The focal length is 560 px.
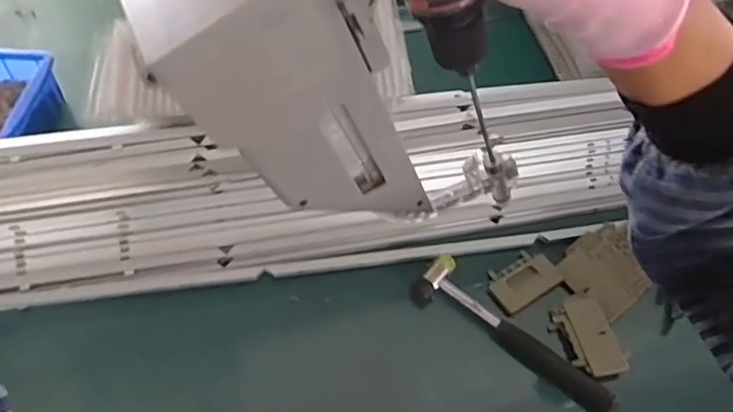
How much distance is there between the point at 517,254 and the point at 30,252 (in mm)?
558

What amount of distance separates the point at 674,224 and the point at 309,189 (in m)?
0.181

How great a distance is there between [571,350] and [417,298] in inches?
6.89

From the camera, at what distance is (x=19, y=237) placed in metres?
0.611

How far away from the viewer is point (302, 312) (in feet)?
2.734

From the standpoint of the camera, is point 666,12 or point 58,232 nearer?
point 666,12

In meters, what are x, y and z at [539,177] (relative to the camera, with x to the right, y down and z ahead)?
(0.210, -0.035, 0.677)

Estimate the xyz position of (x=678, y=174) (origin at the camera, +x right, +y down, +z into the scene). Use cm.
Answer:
(14.7, -1.5, 26.2)

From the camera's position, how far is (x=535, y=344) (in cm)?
59.6

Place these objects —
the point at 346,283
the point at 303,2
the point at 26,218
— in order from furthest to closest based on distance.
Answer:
the point at 346,283
the point at 26,218
the point at 303,2

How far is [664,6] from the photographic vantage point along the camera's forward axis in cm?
19.9

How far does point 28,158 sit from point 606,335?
0.668 metres

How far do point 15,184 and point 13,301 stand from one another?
5.05 inches

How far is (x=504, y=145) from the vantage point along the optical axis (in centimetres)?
68.8

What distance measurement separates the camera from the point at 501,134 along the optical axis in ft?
2.322

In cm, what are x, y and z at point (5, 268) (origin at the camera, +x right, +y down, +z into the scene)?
(-39.2, 6.8, 60.4)

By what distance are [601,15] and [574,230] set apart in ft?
1.656

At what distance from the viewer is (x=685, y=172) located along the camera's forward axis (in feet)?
0.848

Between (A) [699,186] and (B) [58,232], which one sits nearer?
(A) [699,186]

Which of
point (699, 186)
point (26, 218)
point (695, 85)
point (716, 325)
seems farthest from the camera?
point (26, 218)

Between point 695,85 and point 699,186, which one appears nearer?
point 695,85

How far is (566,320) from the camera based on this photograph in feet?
2.037

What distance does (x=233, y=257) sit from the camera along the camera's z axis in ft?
2.130
